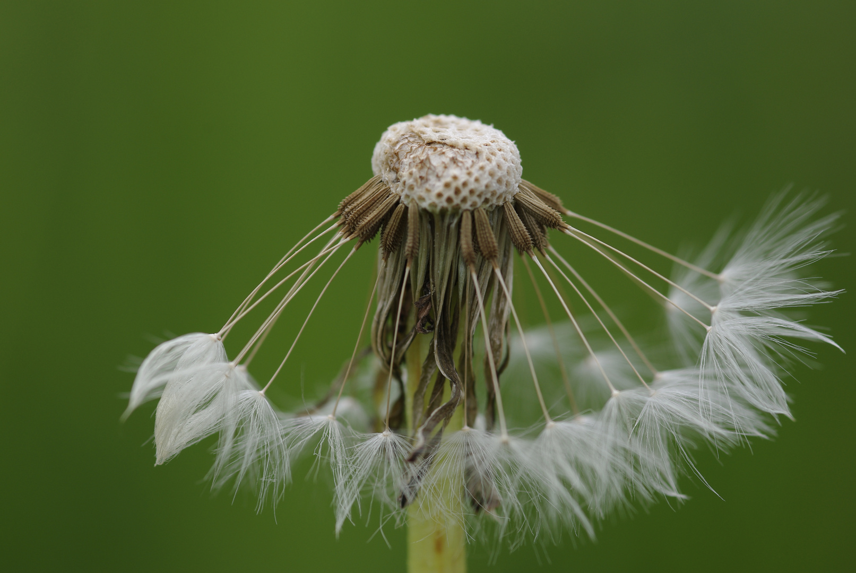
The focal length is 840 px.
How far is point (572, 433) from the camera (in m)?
0.058
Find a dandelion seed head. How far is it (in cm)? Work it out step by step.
Pixel: (491, 372)
Edges: (132, 388), (825, 336)
Apparent size = √((825 − 132)² + (388 − 336)²) = 695 px
True size ≈ 4.9 cm
Depth = focal length × true size / apparent size = 840 × 4.9 / 695 = 5.9 cm
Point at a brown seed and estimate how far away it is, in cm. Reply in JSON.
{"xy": [485, 235], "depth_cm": 5.4}
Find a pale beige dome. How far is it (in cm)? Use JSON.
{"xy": [447, 163], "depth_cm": 5.4}
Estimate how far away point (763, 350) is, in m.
0.061
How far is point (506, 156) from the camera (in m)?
0.054
